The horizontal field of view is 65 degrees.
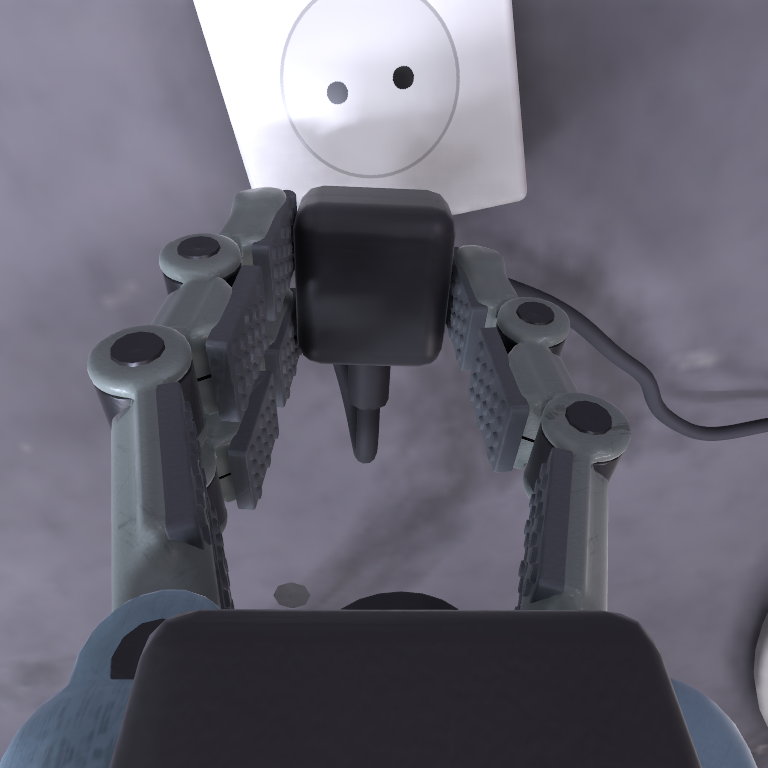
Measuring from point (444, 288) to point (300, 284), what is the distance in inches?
1.29

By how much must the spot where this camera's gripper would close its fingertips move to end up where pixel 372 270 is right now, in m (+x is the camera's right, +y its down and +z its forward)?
(0.000, -0.003, -0.013)

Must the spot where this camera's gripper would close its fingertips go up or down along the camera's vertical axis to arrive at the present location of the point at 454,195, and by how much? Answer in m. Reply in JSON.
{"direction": "up", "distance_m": 0.037}

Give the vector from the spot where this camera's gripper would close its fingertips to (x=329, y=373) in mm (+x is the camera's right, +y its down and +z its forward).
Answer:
(-21, 17, 118)

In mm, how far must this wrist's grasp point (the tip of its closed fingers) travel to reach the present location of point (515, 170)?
72

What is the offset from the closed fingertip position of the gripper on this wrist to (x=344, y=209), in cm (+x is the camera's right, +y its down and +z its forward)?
(-0.6, -1.5, -1.7)

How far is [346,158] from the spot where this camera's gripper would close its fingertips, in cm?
5.8

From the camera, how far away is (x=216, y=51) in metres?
0.16

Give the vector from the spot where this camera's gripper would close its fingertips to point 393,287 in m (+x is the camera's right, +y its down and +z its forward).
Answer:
(0.005, 0.000, -0.010)

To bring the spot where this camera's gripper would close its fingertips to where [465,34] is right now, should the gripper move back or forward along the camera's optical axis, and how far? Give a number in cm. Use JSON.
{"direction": "forward", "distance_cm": 2.0}

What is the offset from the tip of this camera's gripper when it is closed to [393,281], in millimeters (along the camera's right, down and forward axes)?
(5, -1, -11)

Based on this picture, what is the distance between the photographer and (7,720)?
0.38 metres

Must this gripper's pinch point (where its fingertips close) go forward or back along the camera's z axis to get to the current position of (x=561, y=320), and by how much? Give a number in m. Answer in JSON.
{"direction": "back", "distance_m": 0.021}

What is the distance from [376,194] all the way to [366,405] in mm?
53

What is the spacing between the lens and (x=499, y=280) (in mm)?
134

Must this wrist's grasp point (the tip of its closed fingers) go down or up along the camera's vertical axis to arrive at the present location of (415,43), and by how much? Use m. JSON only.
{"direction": "up", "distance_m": 0.072}

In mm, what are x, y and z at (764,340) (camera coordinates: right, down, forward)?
(166, -19, 261)

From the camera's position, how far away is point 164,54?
0.651ft

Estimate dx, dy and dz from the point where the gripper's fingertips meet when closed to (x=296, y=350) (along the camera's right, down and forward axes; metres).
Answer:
(-0.019, 0.013, 0.008)
